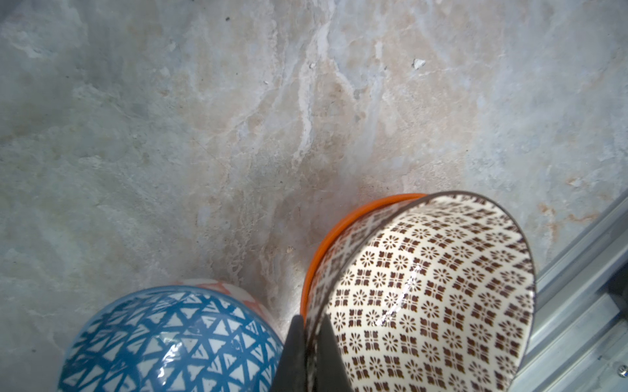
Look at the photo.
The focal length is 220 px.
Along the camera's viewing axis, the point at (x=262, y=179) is 6.2 inches out.
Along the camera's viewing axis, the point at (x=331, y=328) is 3.3 inches out.
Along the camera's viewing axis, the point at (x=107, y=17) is 5.5 inches out.
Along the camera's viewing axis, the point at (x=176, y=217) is 6.1 inches out.
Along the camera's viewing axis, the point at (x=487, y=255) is 4.7 inches out.
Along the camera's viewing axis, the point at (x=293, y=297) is 6.6 inches out.
